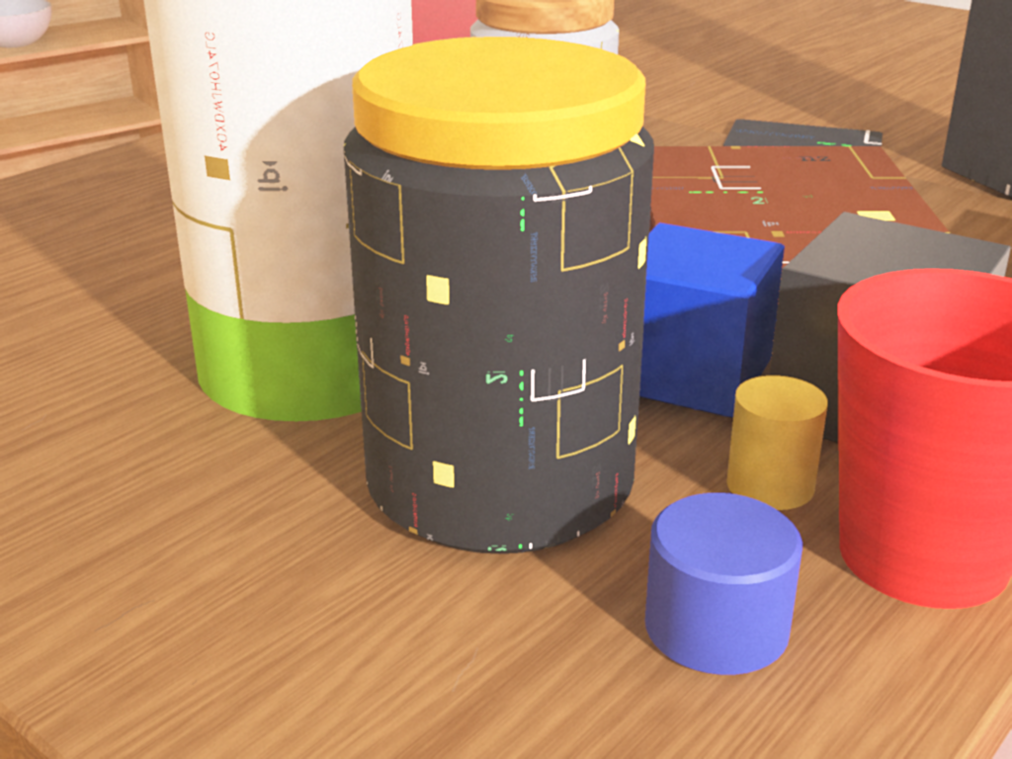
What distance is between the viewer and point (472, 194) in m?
0.313

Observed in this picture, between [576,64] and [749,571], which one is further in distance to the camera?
[576,64]

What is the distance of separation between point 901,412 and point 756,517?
48mm

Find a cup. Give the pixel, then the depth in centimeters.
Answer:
(927,435), 32.0 centimeters

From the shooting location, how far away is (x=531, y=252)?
1.053 feet

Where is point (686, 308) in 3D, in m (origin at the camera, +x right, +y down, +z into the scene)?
(0.063, -0.025, 0.427)

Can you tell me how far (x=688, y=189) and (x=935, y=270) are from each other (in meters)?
0.252

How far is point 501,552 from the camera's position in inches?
14.69

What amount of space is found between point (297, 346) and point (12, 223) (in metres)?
0.256

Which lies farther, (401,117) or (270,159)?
(270,159)

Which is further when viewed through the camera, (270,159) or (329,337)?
(329,337)

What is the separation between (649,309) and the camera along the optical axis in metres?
0.433

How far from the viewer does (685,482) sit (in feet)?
1.343

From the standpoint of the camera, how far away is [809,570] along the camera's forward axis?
368 millimetres

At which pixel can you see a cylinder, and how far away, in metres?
(776, 441), 0.383 metres

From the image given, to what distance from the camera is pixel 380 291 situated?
0.342 m

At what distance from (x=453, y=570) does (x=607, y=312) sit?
9.2 cm

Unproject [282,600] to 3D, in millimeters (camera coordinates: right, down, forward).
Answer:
(-65, 64, 357)

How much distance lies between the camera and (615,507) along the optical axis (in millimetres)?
383
